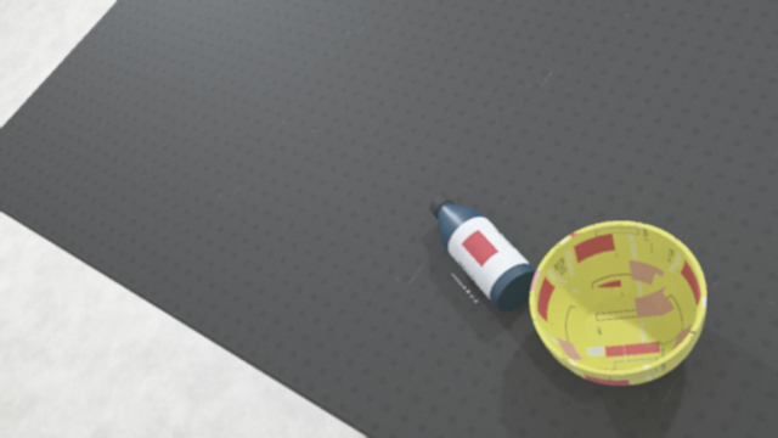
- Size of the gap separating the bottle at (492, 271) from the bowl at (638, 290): 3 cm
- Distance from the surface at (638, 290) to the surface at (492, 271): 16 cm
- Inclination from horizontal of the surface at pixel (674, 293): 53 degrees
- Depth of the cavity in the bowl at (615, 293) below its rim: 9 cm
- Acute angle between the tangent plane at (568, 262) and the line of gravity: 13 degrees
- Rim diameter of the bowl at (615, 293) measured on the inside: 17 cm
